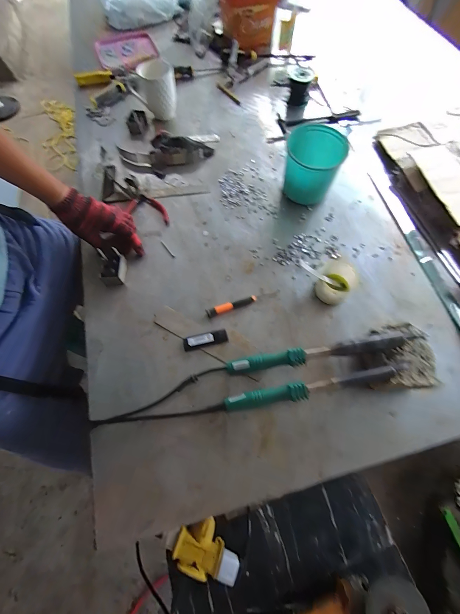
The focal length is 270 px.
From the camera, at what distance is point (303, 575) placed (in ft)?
1.59

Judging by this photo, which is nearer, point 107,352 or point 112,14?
point 107,352

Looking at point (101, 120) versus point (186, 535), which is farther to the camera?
point (101, 120)

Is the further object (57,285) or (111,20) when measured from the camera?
(111,20)

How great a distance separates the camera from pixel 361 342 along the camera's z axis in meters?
0.40

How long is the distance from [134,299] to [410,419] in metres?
0.52

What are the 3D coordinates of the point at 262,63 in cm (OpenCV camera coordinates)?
(9.9, -75.7, 82.8)

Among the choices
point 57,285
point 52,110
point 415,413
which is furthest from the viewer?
point 52,110

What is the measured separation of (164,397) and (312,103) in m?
0.88

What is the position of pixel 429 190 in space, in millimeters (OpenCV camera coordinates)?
(439, -257, 588)

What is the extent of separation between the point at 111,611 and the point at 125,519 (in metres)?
0.91

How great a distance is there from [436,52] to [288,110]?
602 mm

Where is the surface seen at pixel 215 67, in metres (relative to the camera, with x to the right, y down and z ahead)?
(-0.046, -0.760, 0.847)

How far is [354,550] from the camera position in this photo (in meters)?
0.49

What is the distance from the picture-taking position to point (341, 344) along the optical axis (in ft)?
1.35

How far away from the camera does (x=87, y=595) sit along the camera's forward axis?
906 mm

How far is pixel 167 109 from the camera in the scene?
2.297 ft

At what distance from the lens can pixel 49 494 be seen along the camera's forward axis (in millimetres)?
1041

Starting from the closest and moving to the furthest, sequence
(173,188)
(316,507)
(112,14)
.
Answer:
(316,507), (173,188), (112,14)

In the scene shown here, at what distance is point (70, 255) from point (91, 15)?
1022 mm

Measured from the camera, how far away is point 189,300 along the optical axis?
1.692 ft

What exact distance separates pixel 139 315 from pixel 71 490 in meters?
1.00

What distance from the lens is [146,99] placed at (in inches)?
27.44
